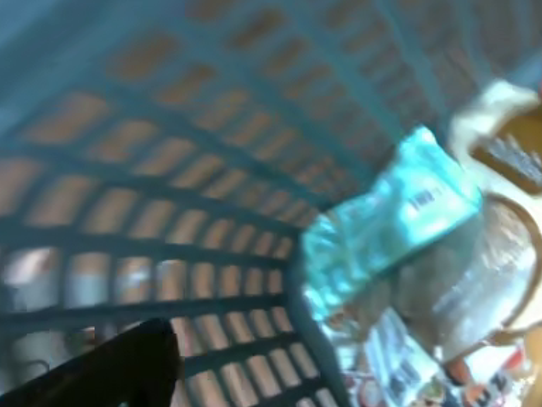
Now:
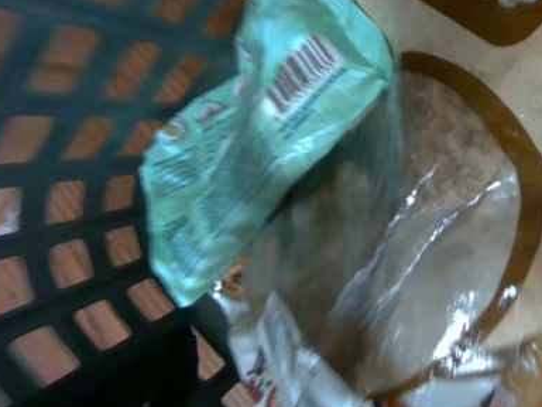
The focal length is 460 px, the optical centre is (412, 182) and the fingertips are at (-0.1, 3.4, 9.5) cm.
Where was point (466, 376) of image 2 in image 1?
[502, 343]
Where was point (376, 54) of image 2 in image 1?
[469, 192]
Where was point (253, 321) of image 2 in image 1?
[364, 333]
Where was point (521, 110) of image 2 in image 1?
[538, 226]
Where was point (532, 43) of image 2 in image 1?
out of view
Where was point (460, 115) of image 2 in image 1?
[514, 221]
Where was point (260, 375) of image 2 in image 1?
[354, 371]
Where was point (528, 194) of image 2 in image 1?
[538, 258]
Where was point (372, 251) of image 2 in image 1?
[454, 285]
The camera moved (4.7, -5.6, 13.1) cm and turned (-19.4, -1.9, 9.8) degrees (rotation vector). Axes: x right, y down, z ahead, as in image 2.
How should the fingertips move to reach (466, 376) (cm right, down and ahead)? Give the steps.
Match in image 1: (502, 343)
Lens distortion: small
With the camera's turn undone = (502, 343) rotated by (19.4, 1.9, -9.8) degrees = (525, 165)
Disparity in y = 165 − 376 = -211 px
Pixels from centre = 165 − 182 = -17 px
Depth = (focal length × move down − pixels from centre × move ahead) / disparity = (460 × (-5.6) − (-17) × 13.1) / (-211) = (-2576 − (-222.7)) / (-211) = -2353.3 / (-211) = 11.2 cm
Right of the camera = (x − centre x) × depth / focal length = (466 − 412) × 11.2 / 460 = 1.3 cm
Down from the camera = (y − centre y) × depth / focal length = (376 − 182) × 11.2 / 460 = 4.7 cm
From the fingertips = (right, down, depth) − fingertips = (1.3, 4.7, 11.2) − (-0.1, 3.4, 9.5) = (1.4, 1.3, 1.7) cm
If I closed now, would that point be between the fingertips? no
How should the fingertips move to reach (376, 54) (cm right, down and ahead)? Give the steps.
Match in image 1: (469, 192)
Lens distortion: small
With the camera's turn undone = (469, 192) rotated by (19.4, 1.9, -9.8) degrees = (475, 19)
Disparity in x = 475 − 376 = 99 px
Pixels from centre = 475 − 412 = 63 px
Depth = (focal length × move right − pixels from centre × move ahead) / disparity = (460 × 4.7 − 63 × 13.1) / 99 = (2162 − 825.3) / 99 = 1336.7 / 99 = 13.5 cm
Right of the camera = (x − centre x) × depth / focal length = (376 − 412) × 13.5 / 460 = -1.1 cm
Down from the camera = (y − centre y) × depth / focal length = (54 − 182) × 13.5 / 460 = -3.8 cm
From the fingertips = (right, down, depth) − fingertips = (-1.1, -3.8, 13.5) − (-0.1, 3.4, 9.5) = (-1.0, -7.2, 4.0) cm
If I closed now, would that point be between the fingertips? no
